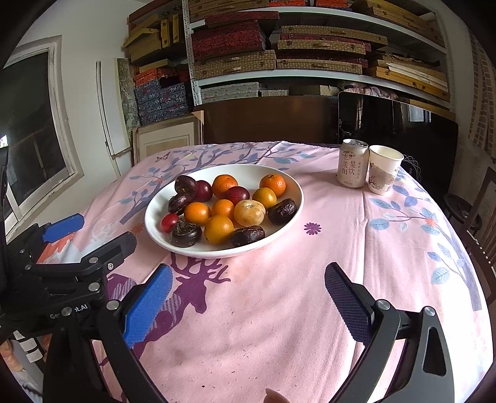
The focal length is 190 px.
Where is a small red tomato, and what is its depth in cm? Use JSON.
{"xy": [169, 222], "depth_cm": 26.0}
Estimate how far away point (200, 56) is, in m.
0.85
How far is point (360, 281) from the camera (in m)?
0.18
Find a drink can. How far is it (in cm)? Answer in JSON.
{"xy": [352, 167], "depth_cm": 32.3}
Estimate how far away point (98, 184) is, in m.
1.08
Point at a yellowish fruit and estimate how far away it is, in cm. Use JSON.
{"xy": [249, 212], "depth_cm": 25.5}
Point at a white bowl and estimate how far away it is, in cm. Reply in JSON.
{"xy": [155, 205], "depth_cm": 30.6}
